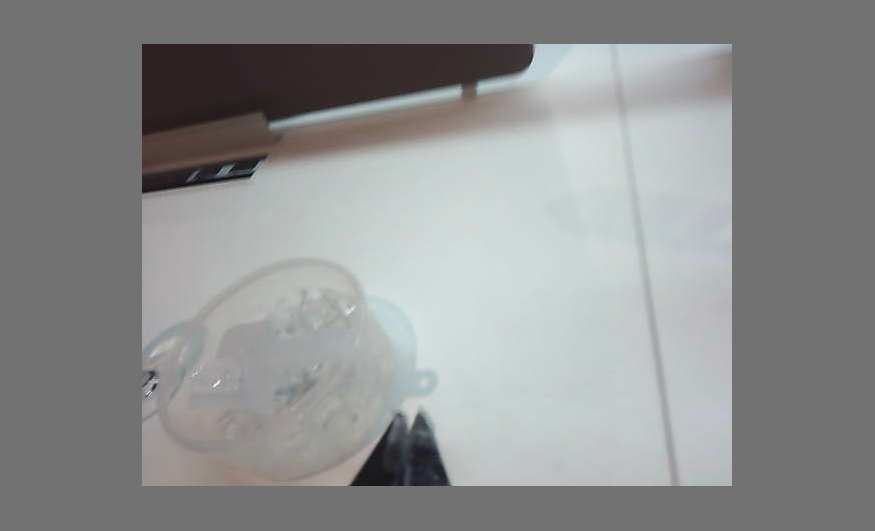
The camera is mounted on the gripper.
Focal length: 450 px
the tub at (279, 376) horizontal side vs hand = left
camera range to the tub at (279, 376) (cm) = 32
